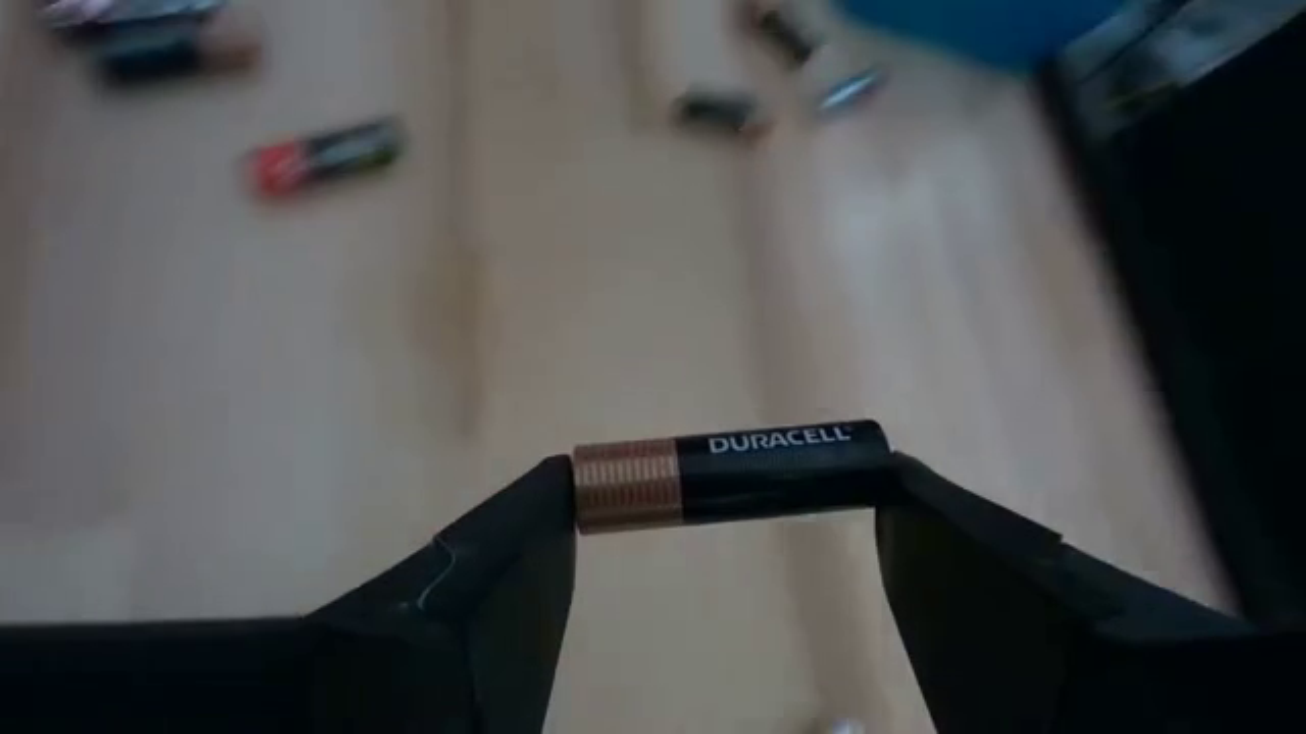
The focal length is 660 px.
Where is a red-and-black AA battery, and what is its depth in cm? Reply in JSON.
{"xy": [329, 155], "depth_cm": 21.9}
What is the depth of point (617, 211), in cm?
27.5
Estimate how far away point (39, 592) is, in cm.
16.4
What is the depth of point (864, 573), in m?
0.265
